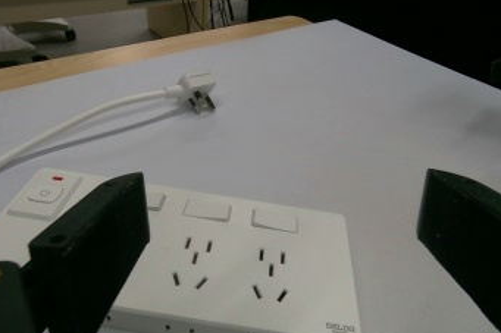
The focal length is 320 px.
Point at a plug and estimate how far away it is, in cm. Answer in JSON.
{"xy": [194, 87], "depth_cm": 30.9}
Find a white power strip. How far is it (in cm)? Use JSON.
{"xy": [241, 277], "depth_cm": 17.6}
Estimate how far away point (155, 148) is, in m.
0.282
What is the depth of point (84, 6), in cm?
121.0
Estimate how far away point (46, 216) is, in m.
0.187
